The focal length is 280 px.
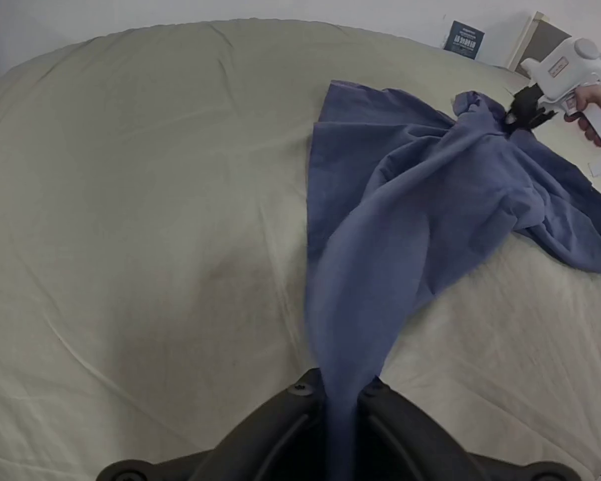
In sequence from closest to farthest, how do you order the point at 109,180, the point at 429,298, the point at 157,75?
the point at 429,298 → the point at 109,180 → the point at 157,75

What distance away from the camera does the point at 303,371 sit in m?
0.156

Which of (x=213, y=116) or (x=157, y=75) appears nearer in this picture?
(x=213, y=116)

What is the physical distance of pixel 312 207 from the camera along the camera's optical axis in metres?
0.225

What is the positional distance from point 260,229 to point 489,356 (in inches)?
7.84

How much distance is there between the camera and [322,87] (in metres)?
0.373

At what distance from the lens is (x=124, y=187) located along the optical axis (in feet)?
0.742

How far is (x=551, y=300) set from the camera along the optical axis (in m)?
0.200

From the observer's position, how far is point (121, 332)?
156 millimetres

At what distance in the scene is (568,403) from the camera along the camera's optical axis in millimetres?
138

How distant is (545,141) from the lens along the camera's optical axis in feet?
1.382

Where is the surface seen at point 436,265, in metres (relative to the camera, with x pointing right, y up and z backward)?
(0.094, -0.017, -0.181)

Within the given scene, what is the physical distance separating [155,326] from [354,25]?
1.059m

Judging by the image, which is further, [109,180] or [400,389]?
[109,180]

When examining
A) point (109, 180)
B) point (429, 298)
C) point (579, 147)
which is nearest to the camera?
point (429, 298)

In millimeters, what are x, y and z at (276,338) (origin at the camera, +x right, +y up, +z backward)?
(-16, -60, -167)

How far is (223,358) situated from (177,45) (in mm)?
609

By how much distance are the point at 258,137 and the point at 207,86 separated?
152 mm

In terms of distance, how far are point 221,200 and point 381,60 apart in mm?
507

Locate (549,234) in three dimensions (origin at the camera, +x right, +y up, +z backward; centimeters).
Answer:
(27.9, 0.9, -23.5)

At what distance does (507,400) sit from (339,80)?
45.6 cm

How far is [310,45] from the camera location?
0.514 m

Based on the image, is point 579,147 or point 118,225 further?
point 579,147
